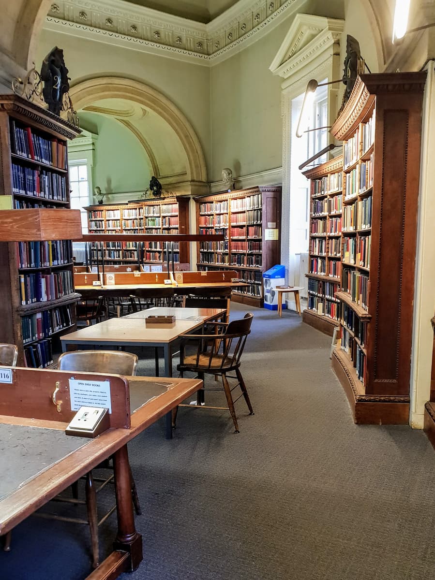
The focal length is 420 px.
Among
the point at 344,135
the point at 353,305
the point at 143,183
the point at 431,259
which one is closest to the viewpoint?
the point at 431,259

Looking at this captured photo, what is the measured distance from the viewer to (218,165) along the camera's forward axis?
10.4 metres

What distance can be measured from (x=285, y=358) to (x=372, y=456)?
7.33 feet

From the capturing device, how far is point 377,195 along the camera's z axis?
10.0ft

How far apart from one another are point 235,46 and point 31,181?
7.33 m

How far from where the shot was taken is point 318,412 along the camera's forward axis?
11.2 feet

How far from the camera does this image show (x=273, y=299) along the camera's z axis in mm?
8062

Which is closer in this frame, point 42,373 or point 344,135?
point 42,373

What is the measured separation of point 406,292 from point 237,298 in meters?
6.46

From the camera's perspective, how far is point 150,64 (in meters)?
9.70

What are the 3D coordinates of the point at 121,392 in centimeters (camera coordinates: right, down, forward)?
(-35, 37, 151)

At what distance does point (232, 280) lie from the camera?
636 centimetres

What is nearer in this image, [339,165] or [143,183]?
[339,165]

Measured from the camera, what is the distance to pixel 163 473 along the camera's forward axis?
2531 mm

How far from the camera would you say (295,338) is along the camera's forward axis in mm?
5828

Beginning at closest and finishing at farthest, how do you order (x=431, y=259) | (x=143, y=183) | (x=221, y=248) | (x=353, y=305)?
(x=431, y=259), (x=353, y=305), (x=221, y=248), (x=143, y=183)

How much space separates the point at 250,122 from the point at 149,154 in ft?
12.2

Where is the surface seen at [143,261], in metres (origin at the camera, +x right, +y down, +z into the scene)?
(-1.98, -0.78, 11.21)

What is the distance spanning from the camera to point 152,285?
582cm

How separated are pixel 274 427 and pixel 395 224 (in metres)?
1.76

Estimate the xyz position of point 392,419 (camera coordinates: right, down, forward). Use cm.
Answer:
(133, 99, 316)

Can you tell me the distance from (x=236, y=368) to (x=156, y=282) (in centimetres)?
313

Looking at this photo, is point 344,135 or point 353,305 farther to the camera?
point 344,135
